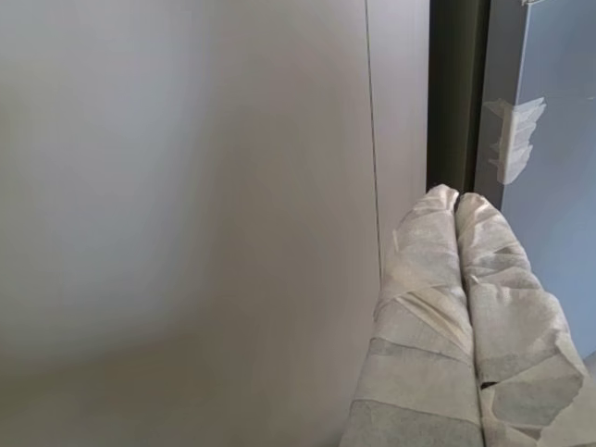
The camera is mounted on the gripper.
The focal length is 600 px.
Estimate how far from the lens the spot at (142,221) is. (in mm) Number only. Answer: 532
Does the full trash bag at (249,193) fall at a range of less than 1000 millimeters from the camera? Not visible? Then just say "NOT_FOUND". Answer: NOT_FOUND
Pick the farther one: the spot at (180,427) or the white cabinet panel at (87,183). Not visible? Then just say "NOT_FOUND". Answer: spot at (180,427)
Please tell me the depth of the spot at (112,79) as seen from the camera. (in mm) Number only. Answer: 453
